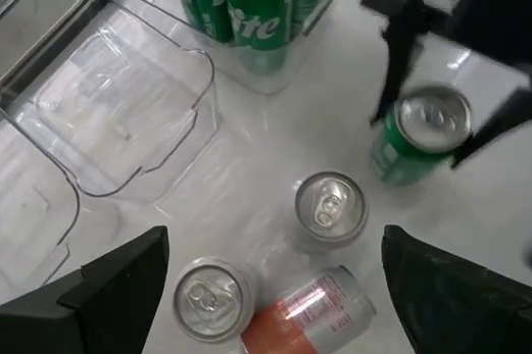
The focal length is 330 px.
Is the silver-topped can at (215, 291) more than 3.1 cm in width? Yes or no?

yes

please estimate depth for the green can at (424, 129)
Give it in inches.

about 10.2 in

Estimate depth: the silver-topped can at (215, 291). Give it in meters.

about 0.248 m

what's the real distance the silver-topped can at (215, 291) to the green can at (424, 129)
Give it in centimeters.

about 20.5 cm

